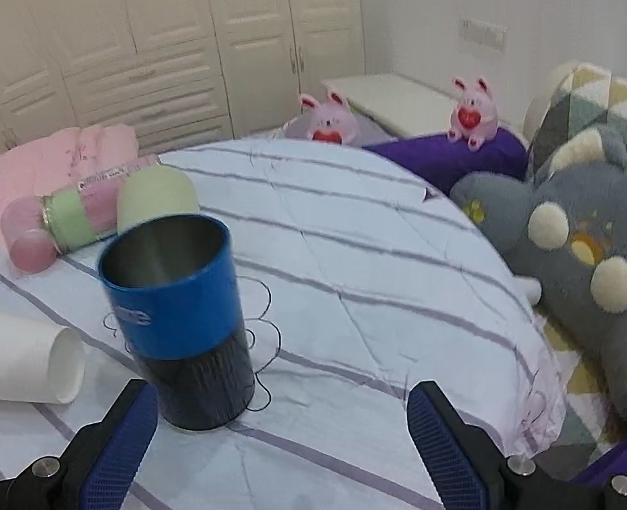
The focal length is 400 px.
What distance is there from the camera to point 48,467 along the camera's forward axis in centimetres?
6.3

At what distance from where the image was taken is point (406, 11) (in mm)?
1530

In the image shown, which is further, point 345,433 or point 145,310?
point 345,433

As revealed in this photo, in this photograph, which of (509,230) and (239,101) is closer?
(509,230)

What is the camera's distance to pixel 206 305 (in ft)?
0.550

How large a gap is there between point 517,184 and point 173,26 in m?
1.695

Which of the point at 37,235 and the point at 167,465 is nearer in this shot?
the point at 167,465

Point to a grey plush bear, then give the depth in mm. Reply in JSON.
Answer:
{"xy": [605, 261], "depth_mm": 548}

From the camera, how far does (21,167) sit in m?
1.065

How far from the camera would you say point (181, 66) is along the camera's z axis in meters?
1.760

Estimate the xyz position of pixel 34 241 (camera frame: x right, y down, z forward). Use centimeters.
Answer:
(-27.7, -1.9, 32.8)

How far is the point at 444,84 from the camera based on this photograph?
4.884ft

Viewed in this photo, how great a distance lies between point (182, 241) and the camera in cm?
20.0

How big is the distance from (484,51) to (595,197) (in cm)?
86.8

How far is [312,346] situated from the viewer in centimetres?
25.7

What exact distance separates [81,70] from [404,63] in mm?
1558

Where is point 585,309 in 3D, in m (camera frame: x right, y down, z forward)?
(0.481, 0.084, 0.579)

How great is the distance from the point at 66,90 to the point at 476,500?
2.156 meters
